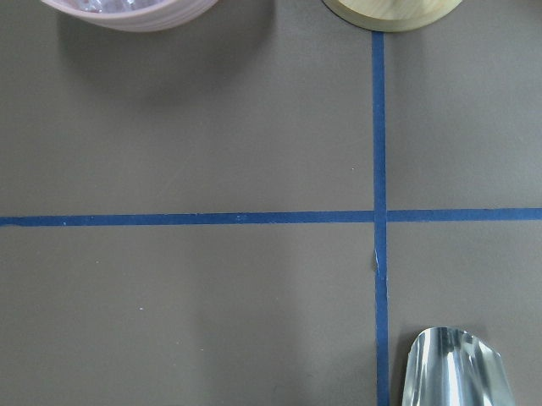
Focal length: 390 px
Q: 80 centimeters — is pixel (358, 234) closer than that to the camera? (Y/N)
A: Y
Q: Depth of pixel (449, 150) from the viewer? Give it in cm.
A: 33.0 centimeters
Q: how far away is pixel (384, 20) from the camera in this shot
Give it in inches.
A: 12.8 inches
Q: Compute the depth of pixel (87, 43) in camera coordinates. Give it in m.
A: 0.363 meters
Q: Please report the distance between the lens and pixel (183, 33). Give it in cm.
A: 35.4 centimeters
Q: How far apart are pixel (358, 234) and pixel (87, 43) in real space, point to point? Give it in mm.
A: 304 millimeters
